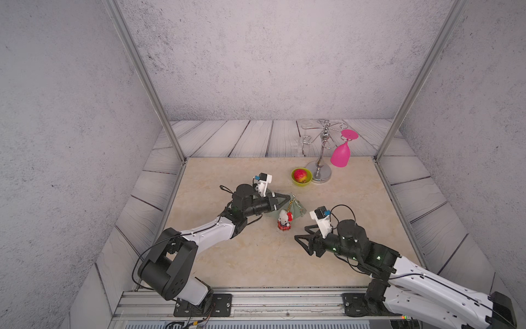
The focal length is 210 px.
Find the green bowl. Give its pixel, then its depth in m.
(301, 177), 1.068 m
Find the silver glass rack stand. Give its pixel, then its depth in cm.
(319, 171), 114.6 cm
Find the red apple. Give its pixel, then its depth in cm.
(300, 175), 107.7 cm
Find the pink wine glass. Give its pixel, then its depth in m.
(340, 156), 0.991 m
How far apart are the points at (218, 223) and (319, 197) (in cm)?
61.8
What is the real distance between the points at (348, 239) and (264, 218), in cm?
48.2
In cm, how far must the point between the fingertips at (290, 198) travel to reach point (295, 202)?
3.2
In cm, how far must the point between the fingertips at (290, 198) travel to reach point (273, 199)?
7.8
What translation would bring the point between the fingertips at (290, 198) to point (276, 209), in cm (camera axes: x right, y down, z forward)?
-5.6, 3.6, -5.1
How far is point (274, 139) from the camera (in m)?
1.174
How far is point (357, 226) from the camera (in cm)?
55.6
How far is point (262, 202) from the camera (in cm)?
73.1
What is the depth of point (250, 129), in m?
1.121
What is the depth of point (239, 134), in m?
1.143
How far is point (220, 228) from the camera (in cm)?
58.3
